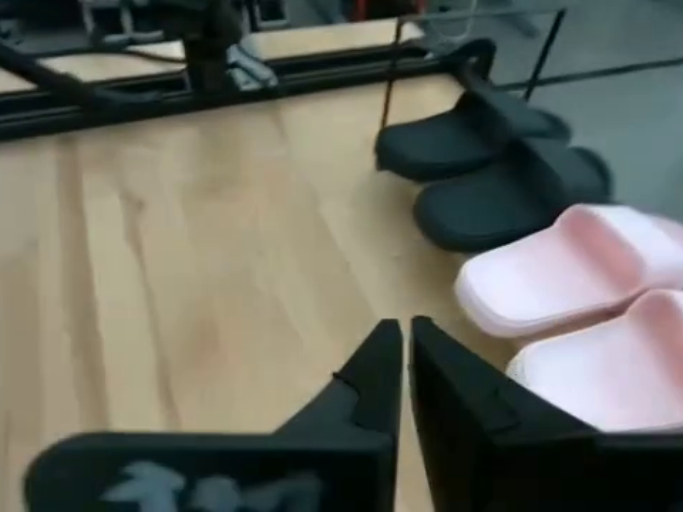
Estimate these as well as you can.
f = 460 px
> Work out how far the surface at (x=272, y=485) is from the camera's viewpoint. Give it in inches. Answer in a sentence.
The z-distance from the camera to the surface at (x=272, y=485) is 1.4 in.
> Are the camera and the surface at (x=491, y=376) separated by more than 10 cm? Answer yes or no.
no
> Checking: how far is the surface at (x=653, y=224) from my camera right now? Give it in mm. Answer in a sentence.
Seen from the camera, the surface at (x=653, y=224) lies at a depth of 419 mm.
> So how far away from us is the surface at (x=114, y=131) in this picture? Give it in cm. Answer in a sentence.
The surface at (x=114, y=131) has a depth from the camera of 58.4 cm.
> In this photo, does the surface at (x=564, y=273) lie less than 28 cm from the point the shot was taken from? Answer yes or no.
no
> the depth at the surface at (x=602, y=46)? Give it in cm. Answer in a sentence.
The surface at (x=602, y=46) is at a depth of 281.1 cm.
